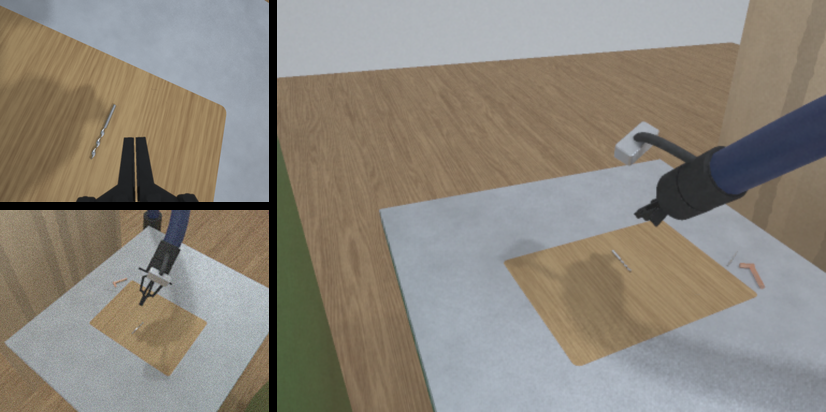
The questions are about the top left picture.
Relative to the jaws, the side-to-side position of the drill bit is 3.2cm to the left.
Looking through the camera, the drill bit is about 23.6cm away.
